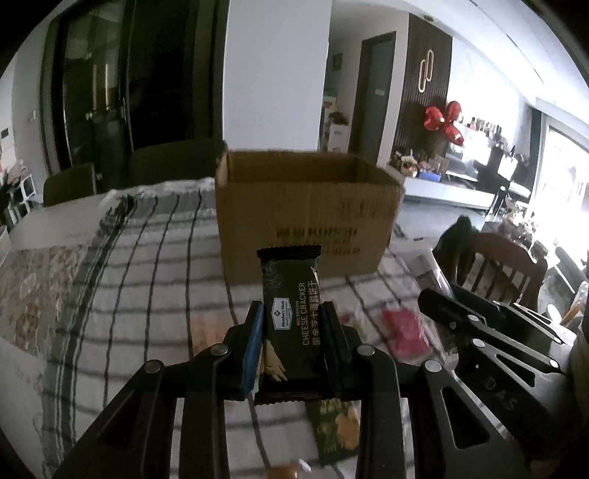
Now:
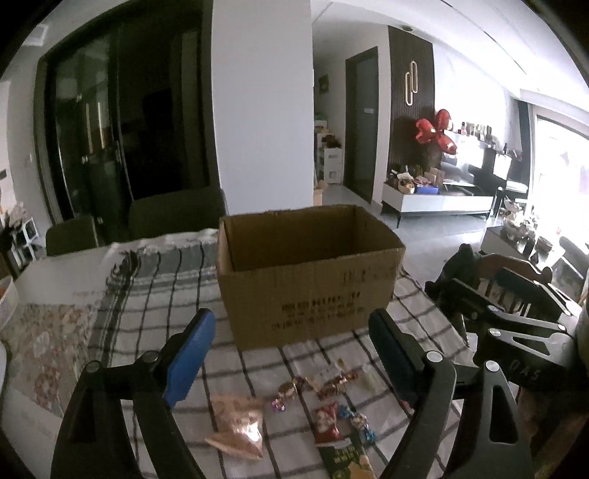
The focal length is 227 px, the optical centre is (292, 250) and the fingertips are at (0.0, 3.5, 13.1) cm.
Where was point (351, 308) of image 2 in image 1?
[346, 247]
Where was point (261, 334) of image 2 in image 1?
[252, 265]
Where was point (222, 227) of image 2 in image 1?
[224, 158]
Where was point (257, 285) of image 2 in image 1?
[255, 200]
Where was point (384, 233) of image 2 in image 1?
[384, 178]
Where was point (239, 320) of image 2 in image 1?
[232, 242]
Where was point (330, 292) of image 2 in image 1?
[327, 223]
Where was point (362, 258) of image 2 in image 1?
[361, 188]
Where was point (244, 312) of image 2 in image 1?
[238, 234]
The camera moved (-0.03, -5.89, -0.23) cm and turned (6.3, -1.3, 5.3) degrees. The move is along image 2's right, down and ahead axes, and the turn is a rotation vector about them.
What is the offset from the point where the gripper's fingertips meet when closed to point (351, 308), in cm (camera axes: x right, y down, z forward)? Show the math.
Same point in image 1: (346, 247)
Lens distortion: too large to triangulate
Depth: about 29.9 cm
Right of the camera: about 8.1 cm
Down from the camera: about 8.0 cm
From the fingertips = (right, down, depth) - fingertips = (8.1, 8.0, 29.9) - (0.0, 3.5, 13.1) = (8.1, 4.5, 16.8) cm
Would closing now pinch that exact spot? no
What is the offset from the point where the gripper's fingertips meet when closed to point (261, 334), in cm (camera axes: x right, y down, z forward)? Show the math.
Same point in image 1: (252, 265)
Lens distortion: too large to triangulate
Depth: about 29.2 cm
Right of the camera: about -4.1 cm
Down from the camera: about 11.4 cm
From the fingertips = (right, down, depth) - fingertips = (-4.1, 11.4, 29.2) - (0.0, 3.5, 13.1) = (-4.1, 7.9, 16.1) cm
Would closing now pinch that exact spot? no
